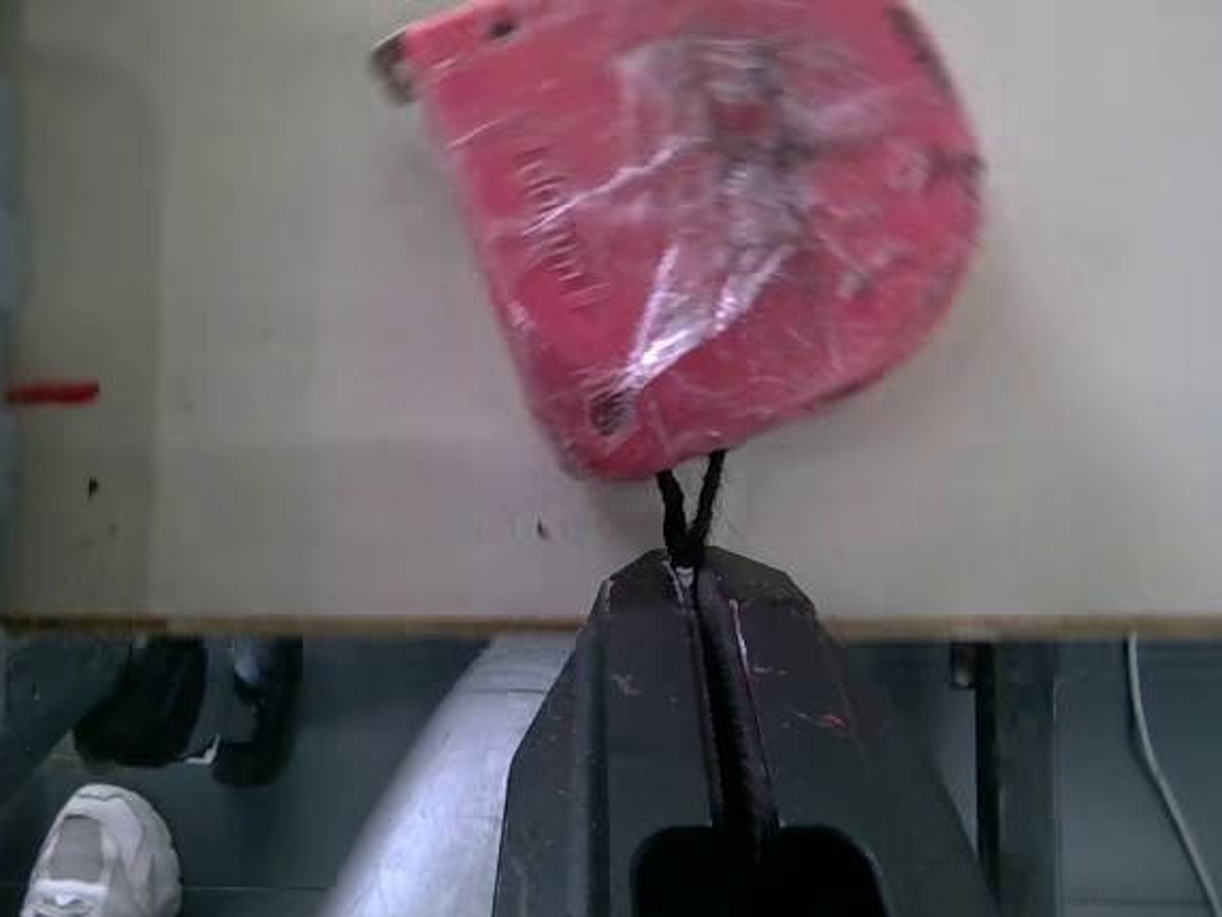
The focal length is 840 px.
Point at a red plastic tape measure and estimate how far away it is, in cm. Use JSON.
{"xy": [717, 214], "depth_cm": 9.2}
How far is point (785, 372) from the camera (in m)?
0.090
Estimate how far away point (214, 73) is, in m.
0.105
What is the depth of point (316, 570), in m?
0.102
